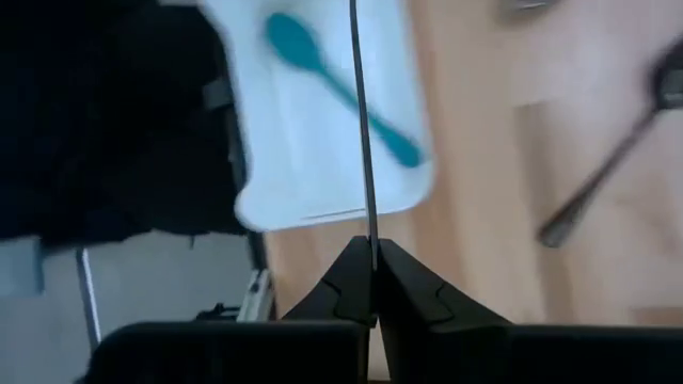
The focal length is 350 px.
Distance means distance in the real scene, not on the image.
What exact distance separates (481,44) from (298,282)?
254 millimetres

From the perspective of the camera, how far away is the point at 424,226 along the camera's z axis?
0.286 meters

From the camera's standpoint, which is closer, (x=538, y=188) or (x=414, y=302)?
(x=414, y=302)

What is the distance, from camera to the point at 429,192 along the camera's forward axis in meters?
0.283

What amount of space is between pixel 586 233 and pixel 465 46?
166 mm

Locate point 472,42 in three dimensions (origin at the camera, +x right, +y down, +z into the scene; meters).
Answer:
(0.099, -0.118, 0.265)

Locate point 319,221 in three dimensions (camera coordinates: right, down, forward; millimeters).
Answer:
(-17, 19, 255)

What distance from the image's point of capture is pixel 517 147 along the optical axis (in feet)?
0.856

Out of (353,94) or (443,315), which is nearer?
(443,315)

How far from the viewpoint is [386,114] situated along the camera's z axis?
0.288 meters

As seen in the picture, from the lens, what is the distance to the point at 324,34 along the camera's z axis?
0.969 feet

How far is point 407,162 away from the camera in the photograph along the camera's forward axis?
0.929 feet

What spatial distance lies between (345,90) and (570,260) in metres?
0.220

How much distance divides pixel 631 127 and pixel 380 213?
18.8 centimetres

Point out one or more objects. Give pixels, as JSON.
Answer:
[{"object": "thin dark rod", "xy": [363, 139]}]

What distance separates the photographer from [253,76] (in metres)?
0.279

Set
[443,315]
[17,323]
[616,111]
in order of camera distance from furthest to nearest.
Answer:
[17,323], [616,111], [443,315]

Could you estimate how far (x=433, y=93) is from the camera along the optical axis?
276 millimetres
